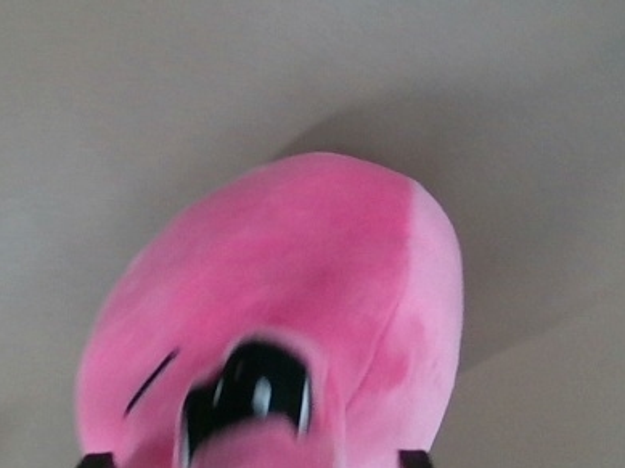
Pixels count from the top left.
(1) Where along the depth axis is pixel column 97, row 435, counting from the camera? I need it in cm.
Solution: 18.6 cm.
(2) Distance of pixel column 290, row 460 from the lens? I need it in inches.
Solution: 6.1 in.
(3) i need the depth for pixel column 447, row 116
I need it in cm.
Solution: 30.3 cm.
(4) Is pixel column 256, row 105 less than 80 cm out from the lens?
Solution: Yes.
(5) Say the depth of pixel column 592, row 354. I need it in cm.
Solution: 33.4 cm.
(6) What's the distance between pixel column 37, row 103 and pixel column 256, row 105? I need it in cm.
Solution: 11.6 cm.
